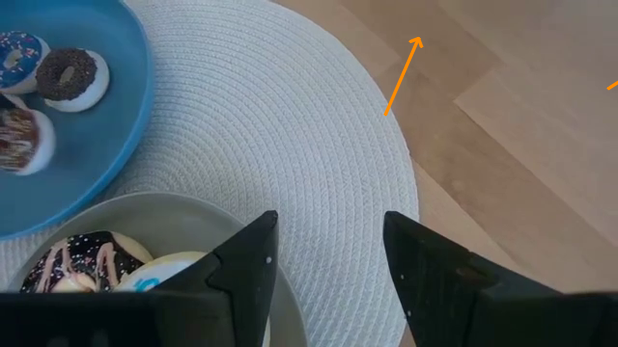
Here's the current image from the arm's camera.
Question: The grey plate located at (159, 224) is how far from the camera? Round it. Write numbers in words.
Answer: eight inches

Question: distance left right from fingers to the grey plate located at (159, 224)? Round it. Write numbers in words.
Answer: left: four inches

